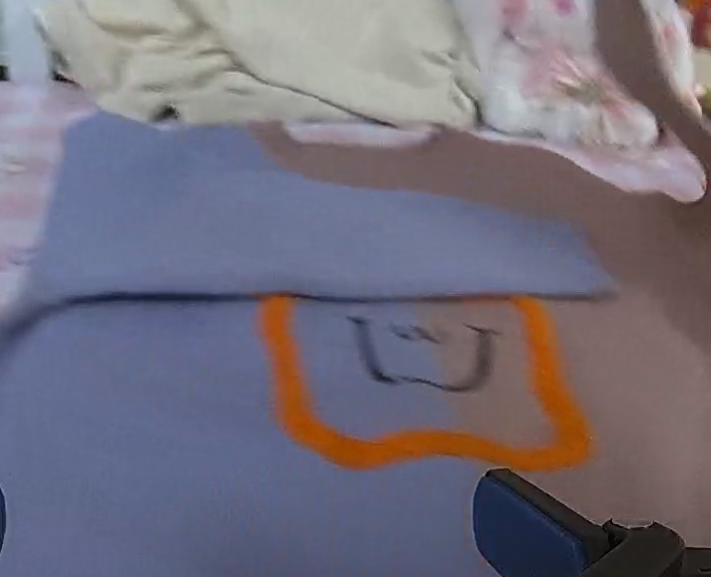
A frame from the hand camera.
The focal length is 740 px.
Compared with the spot at pixel (306, 79), is the spot at pixel (309, 476) closer to the camera? True or false? Answer: true
Does the spot at pixel (666, 546) fall at a range of less than 8 in from the camera? True or false? Answer: true
What's the range from the camera to the spot at pixel (172, 276), in inches? Reply in plain English. Answer: I'd say 13.3 in.
what is distance of the spot at pixel (94, 524) to the camera
(in inches) Reply in plain English. Answer: It's 9.2 in away.
Estimate depth: the spot at pixel (285, 513). (in inches) Reply in plain English. Answer: About 9.8 in from the camera.
